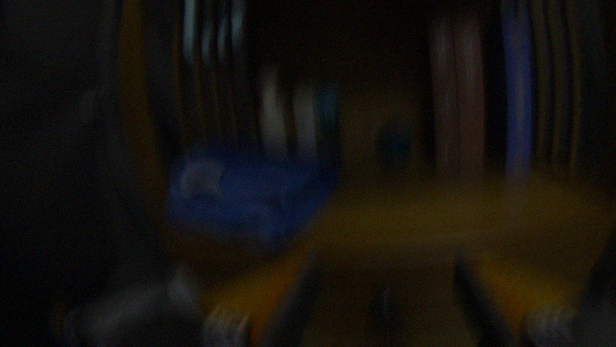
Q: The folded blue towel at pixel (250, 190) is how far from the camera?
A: 0.303 meters.
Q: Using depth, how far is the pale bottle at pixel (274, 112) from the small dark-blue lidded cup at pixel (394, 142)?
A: 0.211 meters.
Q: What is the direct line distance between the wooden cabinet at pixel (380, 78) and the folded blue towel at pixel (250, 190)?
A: 0.370 meters.
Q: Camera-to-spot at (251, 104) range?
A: 0.558 meters.
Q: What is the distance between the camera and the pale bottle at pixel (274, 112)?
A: 0.477 meters.
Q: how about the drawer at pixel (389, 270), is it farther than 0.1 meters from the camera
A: Yes.
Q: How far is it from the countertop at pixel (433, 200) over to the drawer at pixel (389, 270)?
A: 0.116 meters.
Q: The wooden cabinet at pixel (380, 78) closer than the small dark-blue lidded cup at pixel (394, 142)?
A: No.
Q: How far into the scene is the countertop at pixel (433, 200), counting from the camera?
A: 0.310 meters.
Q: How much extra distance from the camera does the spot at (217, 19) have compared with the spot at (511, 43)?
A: 0.138 meters.
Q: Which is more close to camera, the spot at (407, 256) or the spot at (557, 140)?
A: The spot at (407, 256).
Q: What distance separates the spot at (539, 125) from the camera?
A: 0.329 meters.
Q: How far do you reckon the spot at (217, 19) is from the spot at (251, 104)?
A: 0.209 meters.
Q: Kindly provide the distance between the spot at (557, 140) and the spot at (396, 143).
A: 0.255 meters.
